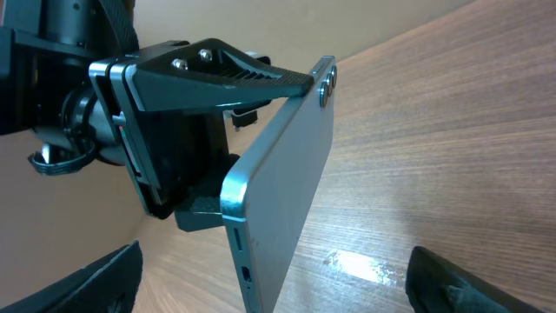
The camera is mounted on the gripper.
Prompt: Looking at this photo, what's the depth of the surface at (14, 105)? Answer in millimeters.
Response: It's about 179mm away.

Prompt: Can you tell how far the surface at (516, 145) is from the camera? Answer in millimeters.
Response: It's 221mm away.

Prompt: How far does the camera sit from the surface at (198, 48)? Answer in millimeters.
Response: Estimated at 149mm.

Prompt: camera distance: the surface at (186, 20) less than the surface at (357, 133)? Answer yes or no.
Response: No.

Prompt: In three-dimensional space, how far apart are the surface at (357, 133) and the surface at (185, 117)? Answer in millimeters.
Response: It's about 263mm.

